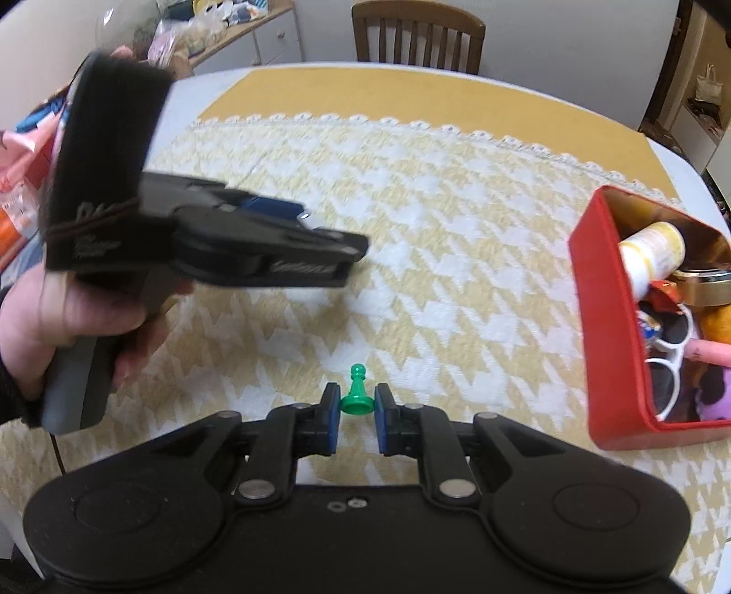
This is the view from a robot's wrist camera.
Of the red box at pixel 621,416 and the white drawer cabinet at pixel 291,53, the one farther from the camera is the white drawer cabinet.
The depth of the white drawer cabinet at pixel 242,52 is 64.5 centimeters.
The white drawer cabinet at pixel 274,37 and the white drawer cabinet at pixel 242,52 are 18.7 centimeters apart.
